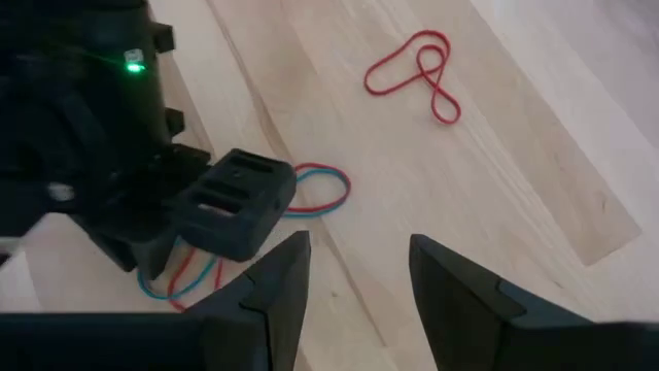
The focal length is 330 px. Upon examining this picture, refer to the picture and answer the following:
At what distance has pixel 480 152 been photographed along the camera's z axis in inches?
9.29

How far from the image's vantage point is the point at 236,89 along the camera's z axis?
25.0 centimetres

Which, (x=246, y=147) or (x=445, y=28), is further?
(x=445, y=28)

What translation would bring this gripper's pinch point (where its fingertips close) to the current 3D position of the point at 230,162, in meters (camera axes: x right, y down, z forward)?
(-0.057, -0.030, 0.044)

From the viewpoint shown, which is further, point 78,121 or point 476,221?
point 476,221

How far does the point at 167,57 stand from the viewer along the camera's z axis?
25.8 centimetres

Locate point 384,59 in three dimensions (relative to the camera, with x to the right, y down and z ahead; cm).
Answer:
(4.0, -9.7, 25.4)

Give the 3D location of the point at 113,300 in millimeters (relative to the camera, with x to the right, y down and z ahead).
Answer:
(-140, 73, 212)

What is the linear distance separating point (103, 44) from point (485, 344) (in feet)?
0.491

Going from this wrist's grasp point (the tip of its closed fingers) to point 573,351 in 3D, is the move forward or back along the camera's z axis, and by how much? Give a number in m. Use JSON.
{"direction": "back", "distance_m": 0.065}

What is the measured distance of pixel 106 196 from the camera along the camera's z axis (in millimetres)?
146

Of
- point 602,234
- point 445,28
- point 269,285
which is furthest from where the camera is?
point 445,28

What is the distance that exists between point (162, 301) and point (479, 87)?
0.267m

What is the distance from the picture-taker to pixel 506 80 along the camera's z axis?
0.250 meters

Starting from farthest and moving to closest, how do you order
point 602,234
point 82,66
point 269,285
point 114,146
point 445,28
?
1. point 445,28
2. point 602,234
3. point 114,146
4. point 82,66
5. point 269,285

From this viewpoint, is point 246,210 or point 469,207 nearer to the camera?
point 246,210

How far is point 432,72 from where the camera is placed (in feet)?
0.828

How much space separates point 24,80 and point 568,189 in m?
0.296

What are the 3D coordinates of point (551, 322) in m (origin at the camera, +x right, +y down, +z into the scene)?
(0.037, 0.023, 0.056)

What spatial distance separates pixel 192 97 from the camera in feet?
0.815

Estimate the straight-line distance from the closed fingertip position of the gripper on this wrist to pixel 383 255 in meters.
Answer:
0.115

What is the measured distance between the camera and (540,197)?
227mm

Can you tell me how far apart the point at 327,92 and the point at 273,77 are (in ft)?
0.142

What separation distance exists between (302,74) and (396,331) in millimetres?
191

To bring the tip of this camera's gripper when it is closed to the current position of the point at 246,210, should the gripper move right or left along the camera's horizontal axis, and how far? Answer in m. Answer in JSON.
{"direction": "left", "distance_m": 0.045}

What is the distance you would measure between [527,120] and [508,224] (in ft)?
0.263

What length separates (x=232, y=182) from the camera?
0.469 ft
